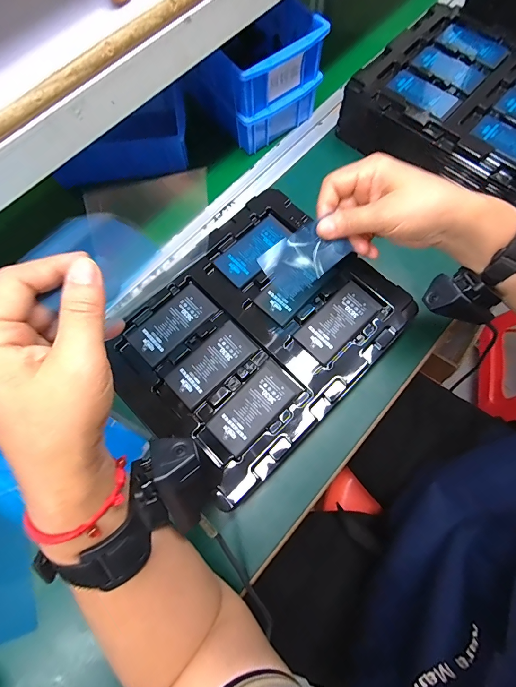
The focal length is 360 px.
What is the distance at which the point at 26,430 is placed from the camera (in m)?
0.166

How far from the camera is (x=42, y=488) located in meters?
0.176

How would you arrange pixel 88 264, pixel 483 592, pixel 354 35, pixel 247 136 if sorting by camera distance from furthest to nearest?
pixel 354 35
pixel 247 136
pixel 483 592
pixel 88 264

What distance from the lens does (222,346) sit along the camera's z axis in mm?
359

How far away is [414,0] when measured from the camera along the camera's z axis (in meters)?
0.734

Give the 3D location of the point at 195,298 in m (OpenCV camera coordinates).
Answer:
(-0.066, -0.047, 0.374)

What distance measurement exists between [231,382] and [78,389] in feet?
0.632

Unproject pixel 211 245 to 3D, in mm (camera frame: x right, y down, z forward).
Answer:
(-51, -107, 390)

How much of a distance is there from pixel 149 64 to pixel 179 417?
304 millimetres

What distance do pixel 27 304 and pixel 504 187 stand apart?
48.2 cm

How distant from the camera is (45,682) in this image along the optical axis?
13.01 inches

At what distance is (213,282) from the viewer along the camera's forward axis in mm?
377

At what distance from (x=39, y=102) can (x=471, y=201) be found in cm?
33.0

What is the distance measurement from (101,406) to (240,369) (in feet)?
0.616

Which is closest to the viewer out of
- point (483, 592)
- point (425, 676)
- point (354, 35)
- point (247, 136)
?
point (425, 676)

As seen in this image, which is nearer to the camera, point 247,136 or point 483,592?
point 483,592

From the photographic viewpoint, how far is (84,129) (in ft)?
0.940

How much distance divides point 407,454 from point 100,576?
16.06 inches

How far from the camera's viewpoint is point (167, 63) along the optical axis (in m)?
0.301

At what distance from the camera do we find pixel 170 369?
0.353 meters

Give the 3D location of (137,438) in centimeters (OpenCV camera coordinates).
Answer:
(-13.0, 10.3, 39.2)

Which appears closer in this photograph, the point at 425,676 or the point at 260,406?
the point at 425,676
